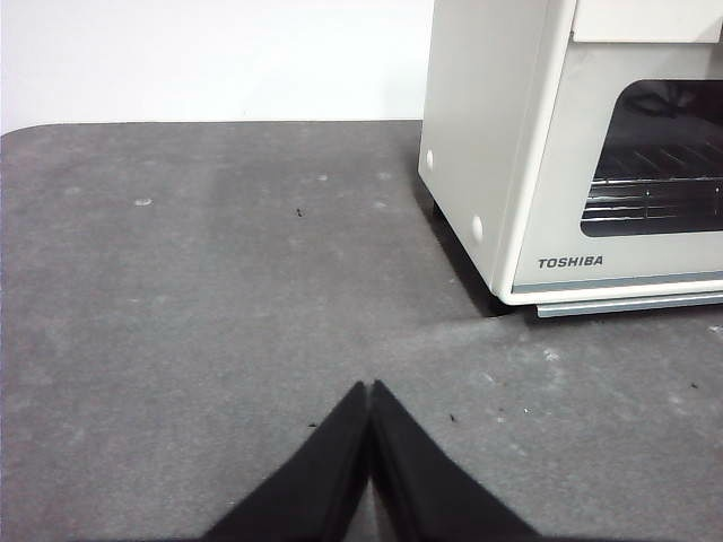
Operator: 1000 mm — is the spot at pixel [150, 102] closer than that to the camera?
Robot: yes
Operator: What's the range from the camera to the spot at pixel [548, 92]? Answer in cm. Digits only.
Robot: 24.4
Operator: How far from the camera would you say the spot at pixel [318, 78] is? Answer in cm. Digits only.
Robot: 67.7
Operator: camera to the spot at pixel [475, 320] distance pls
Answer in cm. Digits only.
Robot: 34.3
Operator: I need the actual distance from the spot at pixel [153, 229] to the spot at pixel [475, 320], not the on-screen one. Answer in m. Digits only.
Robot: 0.275
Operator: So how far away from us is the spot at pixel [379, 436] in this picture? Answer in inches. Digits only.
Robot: 3.7
